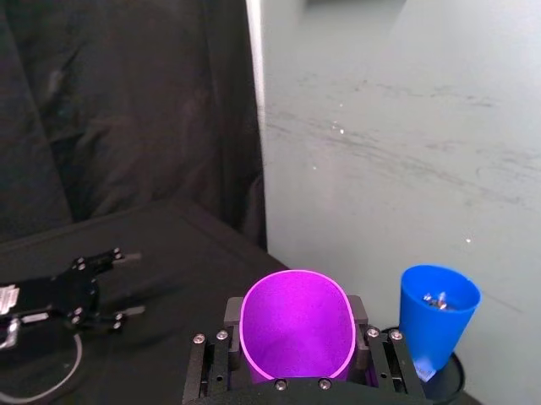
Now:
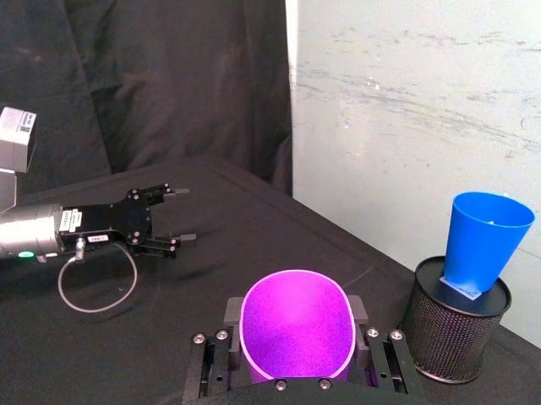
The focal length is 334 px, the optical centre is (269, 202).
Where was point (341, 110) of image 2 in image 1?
[309, 152]
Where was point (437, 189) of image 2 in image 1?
[404, 232]
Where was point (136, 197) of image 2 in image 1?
[82, 266]
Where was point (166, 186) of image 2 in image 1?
[116, 252]
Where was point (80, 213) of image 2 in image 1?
[17, 290]
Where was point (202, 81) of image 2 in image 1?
[168, 126]
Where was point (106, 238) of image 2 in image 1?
[45, 316]
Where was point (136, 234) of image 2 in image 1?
[77, 311]
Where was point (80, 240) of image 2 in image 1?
[14, 321]
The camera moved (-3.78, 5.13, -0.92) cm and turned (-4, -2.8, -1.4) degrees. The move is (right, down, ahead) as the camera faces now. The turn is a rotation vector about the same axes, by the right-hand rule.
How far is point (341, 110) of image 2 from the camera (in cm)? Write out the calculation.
Same point in image 1: (309, 152)
Lens distortion: small
Corrected for the turn = (309, 152) rotated by (4, 2.8, 1.4) degrees = (328, 129)
Parallax in y = 129 - 110 = 19 px
Pixels from centre = 129 - 202 = -73 px
Depth = (focal length * move down - pixels from centre * move ahead) / parallax = (334 * 5.13 - (-73) * (-0.92)) / 19 = (1713.42 - 67.16) / 19 = 1646.26 / 19 = 86.6 cm
